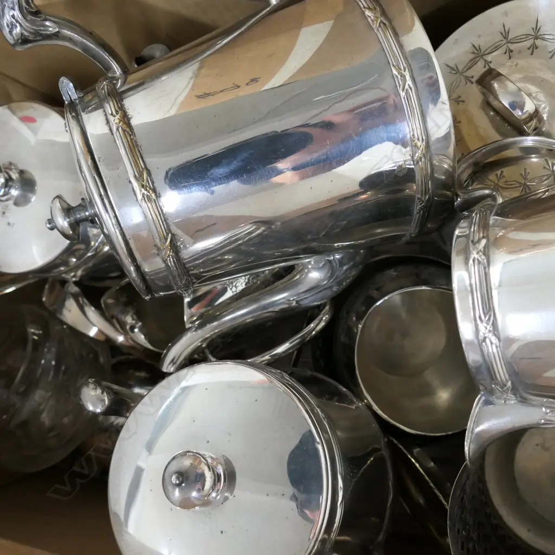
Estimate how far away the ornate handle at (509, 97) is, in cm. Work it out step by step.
Opposite edges: (480, 74), (540, 134)
True span ≈ 5.6 cm
Apparent span = sqrt((540 - 480)^2 + (134 - 74)^2) = 85 px
Focal length ≈ 680 px
Distance = focal length * true span / apparent span = 680 * 5.6 / 85 = 44.8 cm
